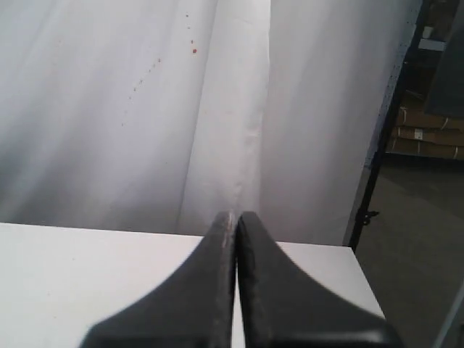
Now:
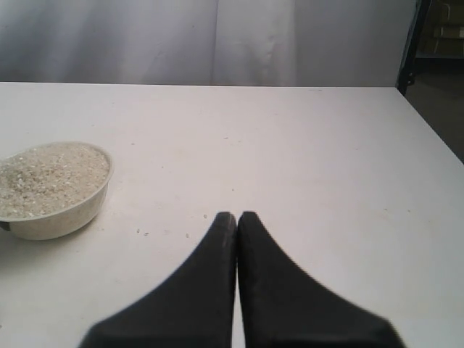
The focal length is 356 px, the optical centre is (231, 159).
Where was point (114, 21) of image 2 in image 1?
[89, 157]
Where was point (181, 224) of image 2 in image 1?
out of view
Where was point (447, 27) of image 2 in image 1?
[403, 128]
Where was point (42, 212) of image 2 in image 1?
out of view
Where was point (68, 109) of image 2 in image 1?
[27, 272]
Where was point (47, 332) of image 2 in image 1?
out of view
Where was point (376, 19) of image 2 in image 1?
[335, 172]
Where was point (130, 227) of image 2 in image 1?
out of view
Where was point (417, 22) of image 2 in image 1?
[371, 177]
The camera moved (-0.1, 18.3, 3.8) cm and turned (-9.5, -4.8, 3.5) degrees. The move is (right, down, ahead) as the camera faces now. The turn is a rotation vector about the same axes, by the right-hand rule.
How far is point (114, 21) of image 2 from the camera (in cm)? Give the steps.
In image 1: (89, 157)
Lens distortion: small
Corrected for the turn = (89, 157) rotated by (9.5, 4.8, -3.5) degrees = (119, 106)
Shift in y = 106 − 21 = 85 px
Pixels from centre = 106 − 159 = -53 px
Depth = (focal length × move down − pixels from centre × move ahead) / shift = (356 × 18.3 − (-53) × 3.8) / 85 = (6514.8 − (-201.4)) / 85 = 6716.2 / 85 = 79.0 cm
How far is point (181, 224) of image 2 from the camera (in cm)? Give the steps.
In image 1: out of view, so can't triangulate
Estimated depth ≈ 37.6 cm
